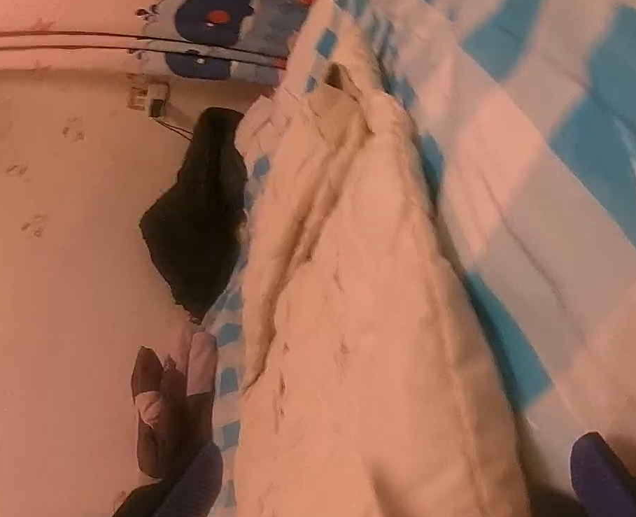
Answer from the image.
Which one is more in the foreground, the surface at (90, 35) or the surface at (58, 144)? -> The surface at (90, 35) is in front.
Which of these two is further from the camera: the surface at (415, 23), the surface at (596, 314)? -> The more distant is the surface at (415, 23).
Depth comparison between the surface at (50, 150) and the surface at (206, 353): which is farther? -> The surface at (50, 150) sits farther back.
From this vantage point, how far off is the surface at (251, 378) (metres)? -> About 0.644 meters.
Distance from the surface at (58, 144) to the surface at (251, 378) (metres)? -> Estimated: 1.449 meters.
